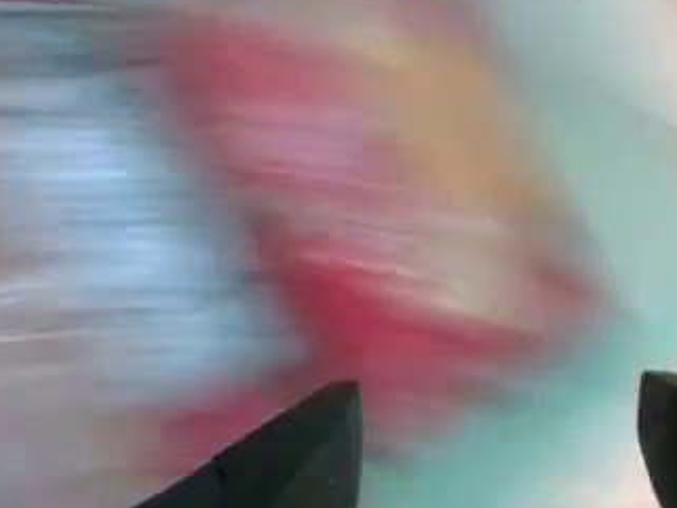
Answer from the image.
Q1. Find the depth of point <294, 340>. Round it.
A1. It's about 9 in away.

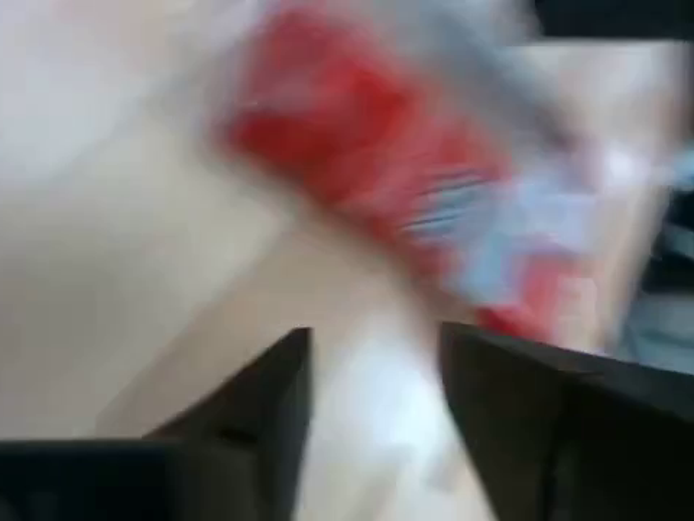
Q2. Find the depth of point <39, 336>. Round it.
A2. It's about 4 in away.

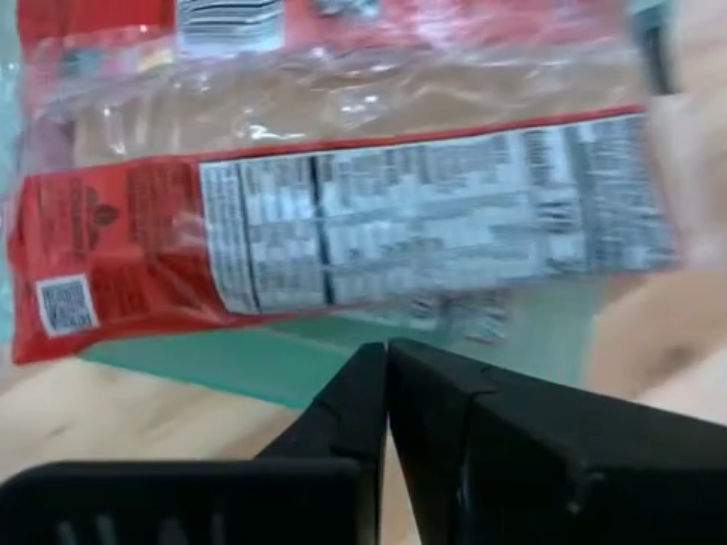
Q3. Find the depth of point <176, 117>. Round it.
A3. It's about 6 in away.

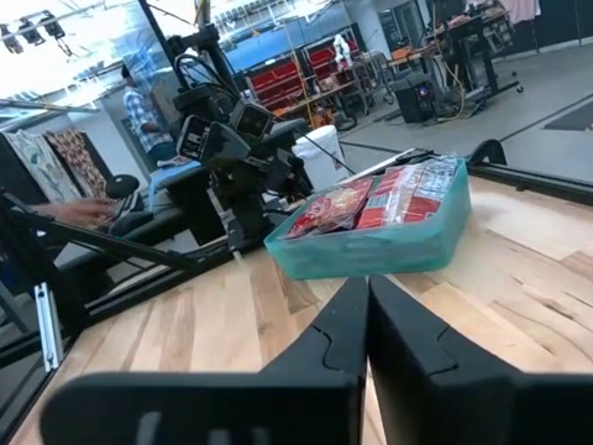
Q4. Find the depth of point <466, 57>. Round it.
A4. It's about 189 in away.

